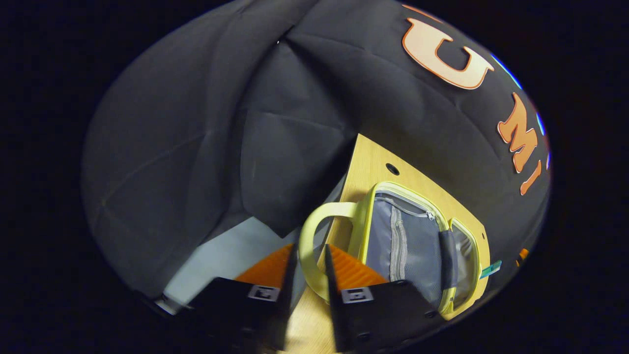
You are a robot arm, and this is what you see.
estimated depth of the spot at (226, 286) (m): 0.057
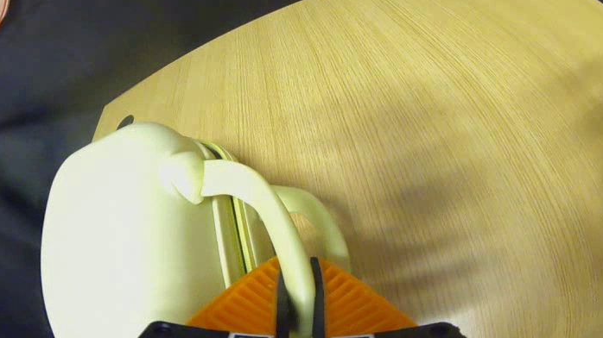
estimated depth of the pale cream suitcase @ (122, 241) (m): 0.145
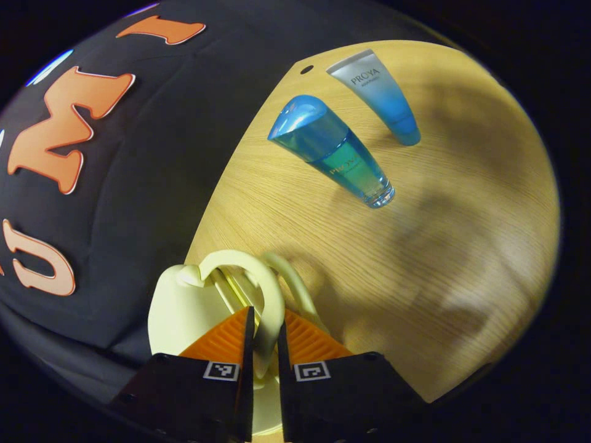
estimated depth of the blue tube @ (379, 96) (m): 0.129
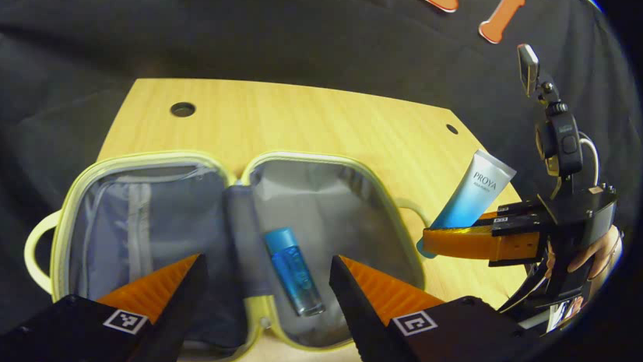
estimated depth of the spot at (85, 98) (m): 0.388
